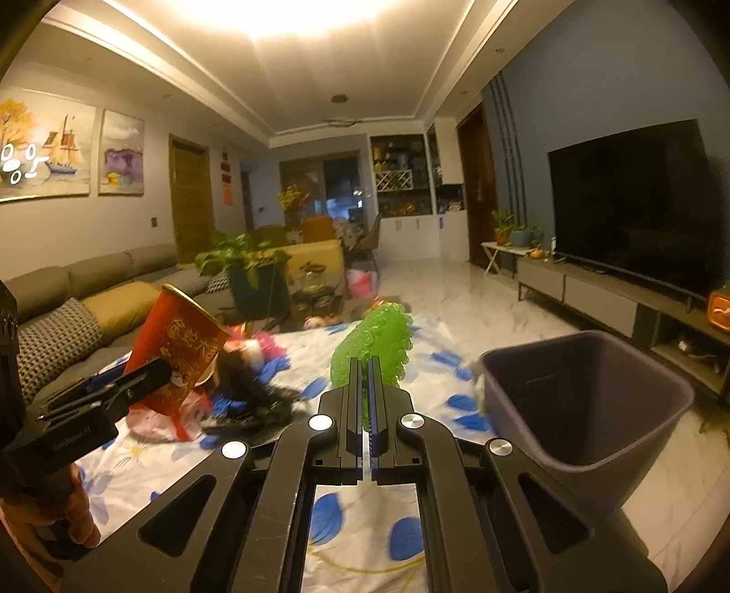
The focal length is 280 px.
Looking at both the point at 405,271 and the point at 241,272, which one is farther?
the point at 405,271

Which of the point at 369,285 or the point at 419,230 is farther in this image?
the point at 419,230

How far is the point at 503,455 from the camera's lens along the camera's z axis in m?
0.061

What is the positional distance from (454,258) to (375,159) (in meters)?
2.307

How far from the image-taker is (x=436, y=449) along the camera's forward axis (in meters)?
0.065

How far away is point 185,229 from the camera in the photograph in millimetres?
2729

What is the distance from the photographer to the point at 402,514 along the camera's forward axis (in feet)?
0.569

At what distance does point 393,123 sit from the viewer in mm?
4506

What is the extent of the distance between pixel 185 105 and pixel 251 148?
2.203m

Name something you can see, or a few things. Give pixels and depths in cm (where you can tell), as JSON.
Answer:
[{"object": "TV", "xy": [634, 201]}, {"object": "grey bin", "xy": [589, 402], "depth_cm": 30.5}, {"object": "sofa", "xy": [82, 297]}]

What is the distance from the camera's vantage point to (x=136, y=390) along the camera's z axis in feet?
0.414

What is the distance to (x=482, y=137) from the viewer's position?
3183 millimetres

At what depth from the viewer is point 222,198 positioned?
3622 mm

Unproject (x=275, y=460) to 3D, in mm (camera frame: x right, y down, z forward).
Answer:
(-23, 42, 62)

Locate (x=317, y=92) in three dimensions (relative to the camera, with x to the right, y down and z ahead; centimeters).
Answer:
(-65.6, -280.2, 310.6)

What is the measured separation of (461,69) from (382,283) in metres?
2.871

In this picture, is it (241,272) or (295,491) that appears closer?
(295,491)

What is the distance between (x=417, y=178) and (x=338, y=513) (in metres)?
5.297
